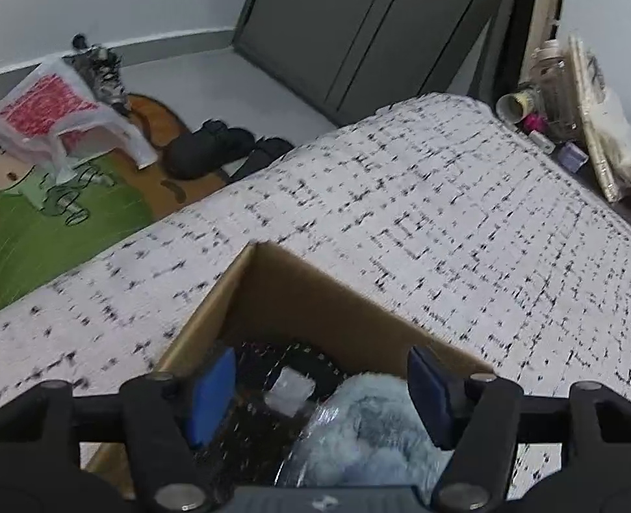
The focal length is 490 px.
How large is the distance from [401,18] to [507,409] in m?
1.367

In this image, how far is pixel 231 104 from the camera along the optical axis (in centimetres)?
135.7

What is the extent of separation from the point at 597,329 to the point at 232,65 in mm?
1401

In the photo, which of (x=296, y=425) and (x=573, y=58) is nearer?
(x=296, y=425)

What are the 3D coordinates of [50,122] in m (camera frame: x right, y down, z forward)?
(-0.548, -0.271, 0.865)

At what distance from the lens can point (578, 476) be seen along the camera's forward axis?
0.059 meters

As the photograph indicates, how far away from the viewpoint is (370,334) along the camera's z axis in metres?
0.254

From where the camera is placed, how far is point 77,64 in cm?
102.9

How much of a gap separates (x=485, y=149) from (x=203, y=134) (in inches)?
26.57

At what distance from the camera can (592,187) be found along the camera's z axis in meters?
0.818

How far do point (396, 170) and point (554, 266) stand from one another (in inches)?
8.59

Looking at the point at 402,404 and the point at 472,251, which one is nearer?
the point at 402,404

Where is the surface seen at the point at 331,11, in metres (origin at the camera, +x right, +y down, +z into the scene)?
(0.046, -0.749, 1.351)

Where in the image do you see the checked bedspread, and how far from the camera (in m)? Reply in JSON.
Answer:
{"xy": [458, 223], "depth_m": 0.490}

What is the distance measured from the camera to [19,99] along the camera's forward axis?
0.861 meters

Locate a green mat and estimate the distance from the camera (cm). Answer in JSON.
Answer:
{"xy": [3, 223], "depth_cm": 77.1}

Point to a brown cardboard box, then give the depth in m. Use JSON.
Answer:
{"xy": [302, 294], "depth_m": 0.254}

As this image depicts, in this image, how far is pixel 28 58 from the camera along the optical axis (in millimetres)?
1002

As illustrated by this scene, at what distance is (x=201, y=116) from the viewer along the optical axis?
1.264m

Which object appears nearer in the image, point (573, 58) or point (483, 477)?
point (483, 477)
